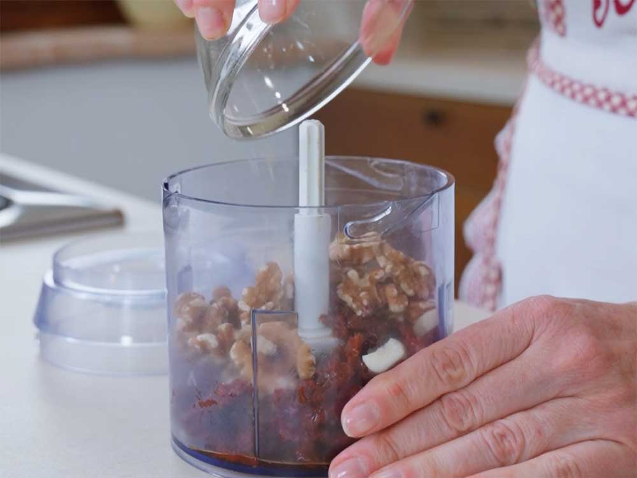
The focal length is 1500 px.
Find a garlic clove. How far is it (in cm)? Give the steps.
Position in the image: (385, 356)
Opposite edges: (367, 367), (404, 345)
Size in the image = √((404 - 367)² + (367 - 345)²) = 43 px
True size ≈ 1.6 cm
Distance = focal length · true size / size in the image = 1500 · 1.6 / 43 = 55.8 cm
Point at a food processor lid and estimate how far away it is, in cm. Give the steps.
Position in the image: (106, 305)
Opposite edges: (89, 371), (123, 234)
Size in the image = √((123 - 89)² + (371 - 234)²) = 141 px
True size ≈ 6.7 cm
Distance = focal length · true size / size in the image = 1500 · 6.7 / 141 = 71.3 cm
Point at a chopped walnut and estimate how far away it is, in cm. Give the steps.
Position in the image: (263, 292)
Opposite edges: (242, 321), (279, 267)
Size in the image = √((279 - 242)² + (321 - 267)²) = 65 px
True size ≈ 2.4 cm
Distance = focal length · true size / size in the image = 1500 · 2.4 / 65 = 55.4 cm
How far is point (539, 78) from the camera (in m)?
0.885
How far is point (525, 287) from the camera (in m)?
0.887
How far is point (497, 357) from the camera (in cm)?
57.0
